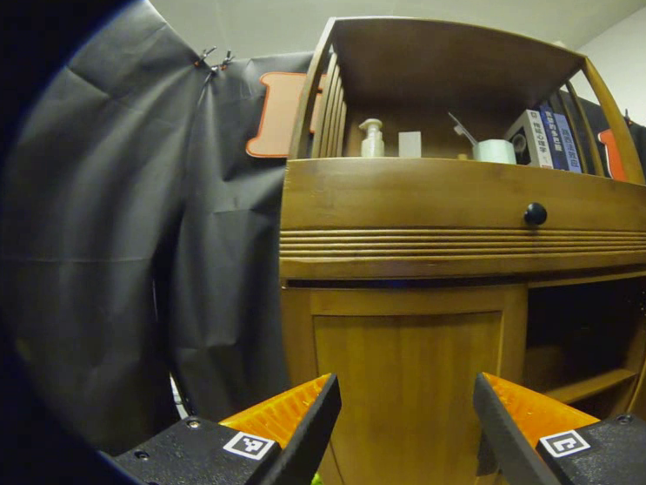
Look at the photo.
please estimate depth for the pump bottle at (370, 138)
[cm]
roughly 52.8 centimetres
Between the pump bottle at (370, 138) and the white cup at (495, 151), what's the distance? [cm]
roughly 25.0 centimetres
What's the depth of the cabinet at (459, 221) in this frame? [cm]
roughly 25.7 centimetres
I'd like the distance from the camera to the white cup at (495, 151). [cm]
roughly 38.0 centimetres
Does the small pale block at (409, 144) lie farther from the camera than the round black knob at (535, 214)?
yes
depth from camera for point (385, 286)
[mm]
roughly 268 millimetres
